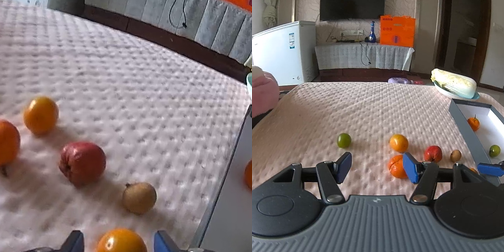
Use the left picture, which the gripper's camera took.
- What's the depth to pixel (127, 52)? Measure in centimetres. A rough figure will do. Format: JSON
- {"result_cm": 49}
- In terms of distance from the camera, by what margin does pixel (83, 67) exceed pixel (118, 238)? Measure in centimetres. A rough figure will do. Format: JSON
- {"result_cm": 24}
- checking depth order, pixel (113, 215) or pixel (30, 67) nearer the camera? Format: JSON
- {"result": "pixel (113, 215)"}
- Which one is deeper in the image, pixel (18, 203) or pixel (127, 158)? Format: JSON
- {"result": "pixel (127, 158)"}
